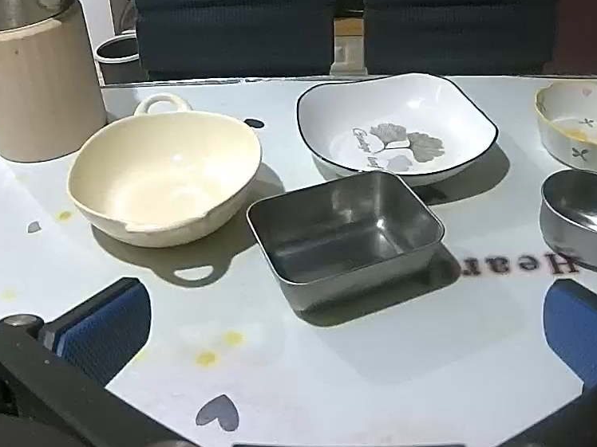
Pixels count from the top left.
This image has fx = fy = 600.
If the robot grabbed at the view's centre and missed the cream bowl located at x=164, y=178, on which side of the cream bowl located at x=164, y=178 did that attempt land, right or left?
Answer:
right
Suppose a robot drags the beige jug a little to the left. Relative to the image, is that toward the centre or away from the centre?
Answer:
away from the centre
